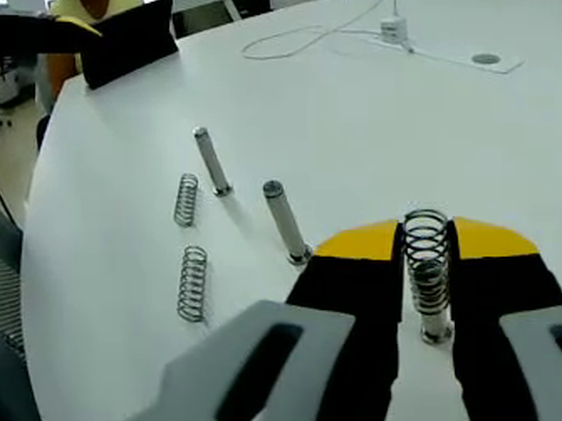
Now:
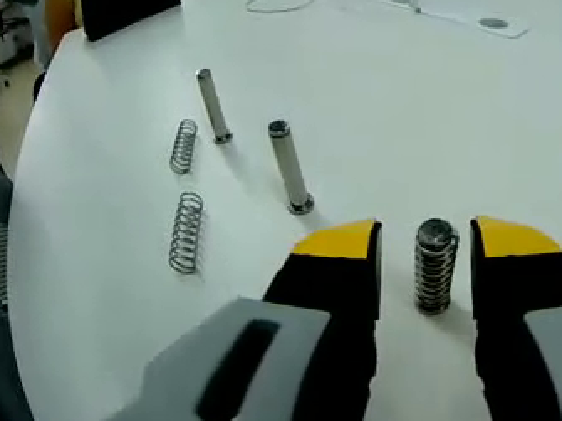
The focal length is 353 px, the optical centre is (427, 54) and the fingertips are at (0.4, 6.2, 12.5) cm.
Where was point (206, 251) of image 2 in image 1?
[212, 300]
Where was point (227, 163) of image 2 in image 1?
[228, 215]
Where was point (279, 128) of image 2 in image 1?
[273, 188]
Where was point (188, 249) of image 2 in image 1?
[195, 299]
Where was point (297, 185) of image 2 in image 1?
[295, 239]
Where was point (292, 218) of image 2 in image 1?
[292, 268]
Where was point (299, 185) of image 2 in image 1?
[297, 239]
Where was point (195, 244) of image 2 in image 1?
[201, 294]
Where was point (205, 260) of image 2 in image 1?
[211, 309]
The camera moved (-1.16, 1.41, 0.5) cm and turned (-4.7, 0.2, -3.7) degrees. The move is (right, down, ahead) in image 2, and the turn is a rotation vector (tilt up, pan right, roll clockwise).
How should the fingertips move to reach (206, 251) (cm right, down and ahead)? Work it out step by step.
In image 1: (212, 300)
Lens distortion: too large to triangulate
Estimated depth ≈ 14.3 cm
Right of the camera ≈ -12.1 cm
Down from the camera ≈ 10.7 cm
From the fingertips = (right, down, depth) − fingertips = (-12.1, 10.7, 14.3) − (0.4, 6.2, 12.5) = (-12.5, 4.5, 1.8) cm
Would closing now pinch that exact spot? no
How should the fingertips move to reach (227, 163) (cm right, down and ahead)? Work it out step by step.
In image 1: (228, 215)
Lens distortion: too large to triangulate
Estimated depth ≈ 21.2 cm
Right of the camera ≈ -14.1 cm
Down from the camera ≈ 7.7 cm
From the fingertips = (right, down, depth) − fingertips = (-14.1, 7.7, 21.2) − (0.4, 6.2, 12.5) = (-14.5, 1.5, 8.7) cm
Would closing now pinch that exact spot? no
